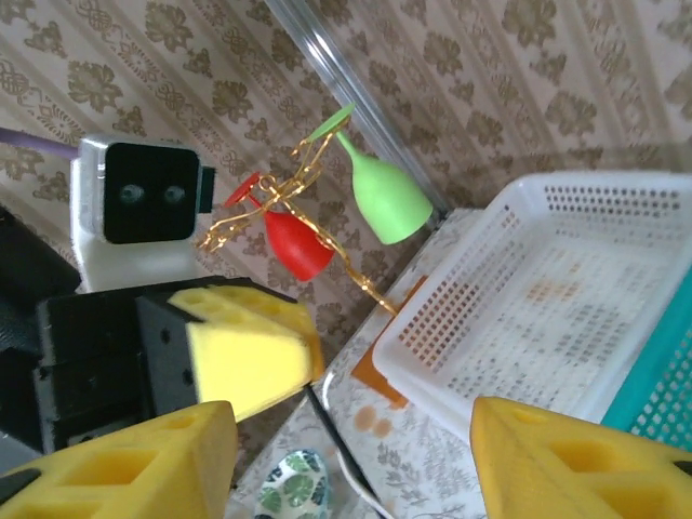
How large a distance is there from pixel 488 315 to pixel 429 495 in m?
0.245

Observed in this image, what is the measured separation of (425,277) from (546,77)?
348 mm

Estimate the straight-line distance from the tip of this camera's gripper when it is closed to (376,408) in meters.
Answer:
0.557

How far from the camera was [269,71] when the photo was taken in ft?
2.320

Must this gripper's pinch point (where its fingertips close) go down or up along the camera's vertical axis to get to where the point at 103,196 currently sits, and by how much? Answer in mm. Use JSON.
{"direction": "up", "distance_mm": 59}

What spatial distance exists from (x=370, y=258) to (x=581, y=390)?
484 mm

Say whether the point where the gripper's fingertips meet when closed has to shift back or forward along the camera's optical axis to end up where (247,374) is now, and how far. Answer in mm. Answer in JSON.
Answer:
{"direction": "forward", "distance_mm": 40}

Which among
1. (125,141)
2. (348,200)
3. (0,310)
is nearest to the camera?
(125,141)

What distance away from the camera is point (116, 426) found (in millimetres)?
163

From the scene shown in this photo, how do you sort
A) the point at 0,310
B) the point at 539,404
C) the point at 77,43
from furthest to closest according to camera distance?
the point at 77,43 > the point at 539,404 > the point at 0,310

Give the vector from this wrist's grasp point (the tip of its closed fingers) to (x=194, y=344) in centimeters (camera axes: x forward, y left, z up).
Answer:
(4.1, 5.1, 0.8)

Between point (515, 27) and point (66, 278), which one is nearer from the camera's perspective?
point (66, 278)

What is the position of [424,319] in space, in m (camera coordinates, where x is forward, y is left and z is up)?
(0.562, -0.100, -0.080)

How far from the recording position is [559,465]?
0.063 m

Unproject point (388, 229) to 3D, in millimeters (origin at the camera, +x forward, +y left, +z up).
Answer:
(545, -51, 38)

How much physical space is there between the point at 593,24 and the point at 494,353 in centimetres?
39.1

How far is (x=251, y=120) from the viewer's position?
70.4 cm

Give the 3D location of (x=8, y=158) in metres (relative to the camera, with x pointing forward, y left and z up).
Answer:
(0.530, 0.433, 0.128)

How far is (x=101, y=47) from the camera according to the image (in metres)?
0.583

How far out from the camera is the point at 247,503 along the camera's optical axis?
636 mm

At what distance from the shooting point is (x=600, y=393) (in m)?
0.336

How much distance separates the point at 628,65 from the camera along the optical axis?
44.6 cm

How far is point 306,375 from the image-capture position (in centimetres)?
13.4

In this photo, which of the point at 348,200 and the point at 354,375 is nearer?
the point at 354,375

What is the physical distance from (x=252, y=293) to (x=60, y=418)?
8.0 centimetres

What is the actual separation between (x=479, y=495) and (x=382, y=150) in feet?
1.989

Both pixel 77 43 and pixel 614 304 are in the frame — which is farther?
pixel 77 43
